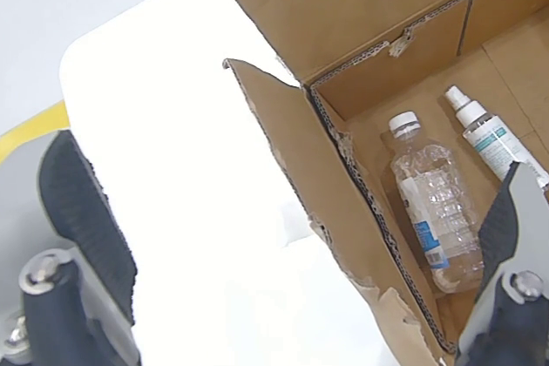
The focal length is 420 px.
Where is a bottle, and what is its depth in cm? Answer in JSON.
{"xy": [433, 191], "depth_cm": 41.3}
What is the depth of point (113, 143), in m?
0.58
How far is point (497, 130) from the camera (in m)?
0.42
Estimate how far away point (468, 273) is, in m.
0.39
